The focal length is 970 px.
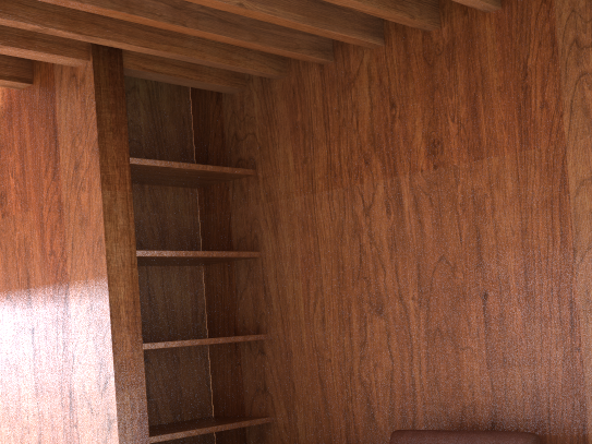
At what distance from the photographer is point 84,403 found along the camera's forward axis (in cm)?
395

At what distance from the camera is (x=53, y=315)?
4.11m

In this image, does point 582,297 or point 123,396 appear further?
point 123,396

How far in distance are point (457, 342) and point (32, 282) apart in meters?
1.85

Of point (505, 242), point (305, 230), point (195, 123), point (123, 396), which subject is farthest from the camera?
point (195, 123)

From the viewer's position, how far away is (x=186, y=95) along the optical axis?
4.83 m

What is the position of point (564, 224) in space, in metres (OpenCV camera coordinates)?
(0.95, 0.01, 3.38)

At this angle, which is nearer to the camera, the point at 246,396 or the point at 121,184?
the point at 121,184

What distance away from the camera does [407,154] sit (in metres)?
3.89

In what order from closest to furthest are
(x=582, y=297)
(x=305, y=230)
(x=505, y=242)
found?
(x=582, y=297) < (x=505, y=242) < (x=305, y=230)

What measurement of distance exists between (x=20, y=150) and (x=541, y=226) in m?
2.27

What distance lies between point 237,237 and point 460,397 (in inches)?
56.1

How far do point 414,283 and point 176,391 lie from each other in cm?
136

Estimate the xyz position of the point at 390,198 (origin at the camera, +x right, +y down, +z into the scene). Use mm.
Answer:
(387, -97, 3939)

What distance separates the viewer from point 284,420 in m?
4.33

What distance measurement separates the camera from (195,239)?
4.74 m

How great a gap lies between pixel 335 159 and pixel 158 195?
943mm

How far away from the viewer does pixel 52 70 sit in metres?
4.14

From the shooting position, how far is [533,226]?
137 inches

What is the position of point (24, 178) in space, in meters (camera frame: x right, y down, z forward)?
(-1.17, -0.18, 4.29)

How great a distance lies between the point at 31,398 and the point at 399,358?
1.62 metres

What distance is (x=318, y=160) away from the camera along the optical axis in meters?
4.22

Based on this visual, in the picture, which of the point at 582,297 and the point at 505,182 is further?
the point at 505,182
